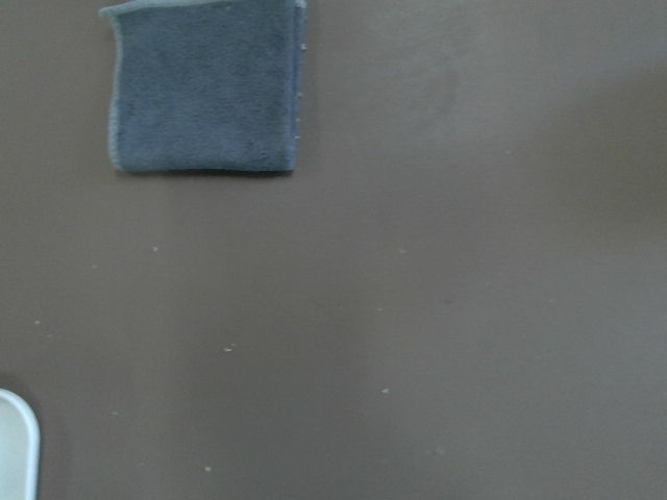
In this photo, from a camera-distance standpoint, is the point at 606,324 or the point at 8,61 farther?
the point at 8,61

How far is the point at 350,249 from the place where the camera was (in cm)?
31.9

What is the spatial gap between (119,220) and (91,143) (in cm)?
5.7

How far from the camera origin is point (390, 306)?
31.5 cm

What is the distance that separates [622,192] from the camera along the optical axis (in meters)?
0.313

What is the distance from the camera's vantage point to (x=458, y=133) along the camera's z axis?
321mm

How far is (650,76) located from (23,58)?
42.9cm

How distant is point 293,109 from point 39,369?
0.245 metres

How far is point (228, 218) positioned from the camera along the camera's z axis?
32.5 cm

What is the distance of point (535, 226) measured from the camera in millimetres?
314

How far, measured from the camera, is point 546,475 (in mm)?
302

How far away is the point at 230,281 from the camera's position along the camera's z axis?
0.322 metres

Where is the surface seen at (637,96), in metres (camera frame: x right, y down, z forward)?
(0.200, -0.101, 0.317)

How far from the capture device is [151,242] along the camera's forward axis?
0.326 meters

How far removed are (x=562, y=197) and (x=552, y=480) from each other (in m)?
0.180

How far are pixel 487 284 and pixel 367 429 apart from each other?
121 mm

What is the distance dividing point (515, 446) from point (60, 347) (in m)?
0.305

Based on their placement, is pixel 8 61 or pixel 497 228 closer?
pixel 497 228

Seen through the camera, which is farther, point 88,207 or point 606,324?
point 88,207

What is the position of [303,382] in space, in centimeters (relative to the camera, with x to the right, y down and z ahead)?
(-2.0, 8.8, 31.4)

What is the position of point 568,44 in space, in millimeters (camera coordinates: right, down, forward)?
(156, -137, 322)
